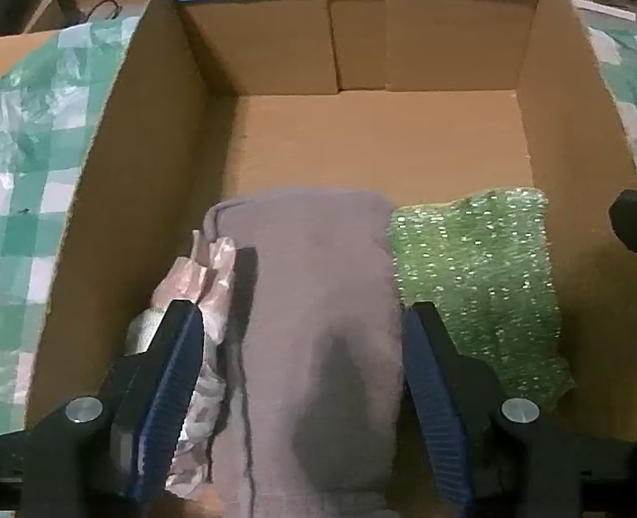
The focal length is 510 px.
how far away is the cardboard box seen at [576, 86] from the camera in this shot 21.9 centimeters.
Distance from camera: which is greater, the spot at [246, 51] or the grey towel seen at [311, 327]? The spot at [246, 51].
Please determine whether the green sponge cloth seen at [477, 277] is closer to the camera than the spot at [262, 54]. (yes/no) Yes.
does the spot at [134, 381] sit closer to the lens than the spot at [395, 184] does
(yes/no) Yes.
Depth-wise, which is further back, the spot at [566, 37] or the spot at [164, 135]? The spot at [164, 135].
